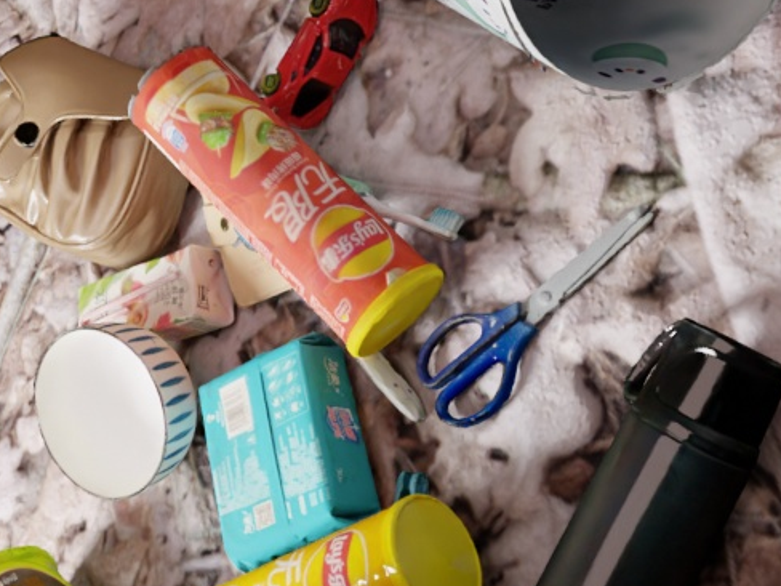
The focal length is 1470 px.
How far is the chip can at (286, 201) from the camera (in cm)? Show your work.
Edge pixels: (153, 70), (411, 326)
Real size across the line of sight ≈ 22.1 cm
Size in the image = √((411 − 153)² + (326 − 70)²) = 363 px
Distance = focal length × real size / size in the image = 1470 × 22.1 / 363 = 89.5 cm
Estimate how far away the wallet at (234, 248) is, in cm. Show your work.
Edge pixels: (202, 190), (290, 290)
Real size across the line of sight ≈ 8.8 cm
Size in the image = √((290 − 202)² + (290 − 190)²) = 133 px
Distance = focal length × real size / size in the image = 1470 × 8.8 / 133 = 97.3 cm
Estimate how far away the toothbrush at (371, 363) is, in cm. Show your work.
Edge pixels: (224, 250), (422, 419)
Real size across the line of sight ≈ 16.1 cm
Size in the image = √((422 − 224)² + (419 − 250)²) = 260 px
Distance = focal length × real size / size in the image = 1470 × 16.1 / 260 = 91.0 cm
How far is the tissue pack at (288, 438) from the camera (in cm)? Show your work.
Edge pixels: (258, 355), (302, 547)
Real size across the line of sight ≈ 12.0 cm
Size in the image = √((302 − 258)² + (547 − 355)²) = 197 px
Distance = focal length × real size / size in the image = 1470 × 12.0 / 197 = 89.5 cm
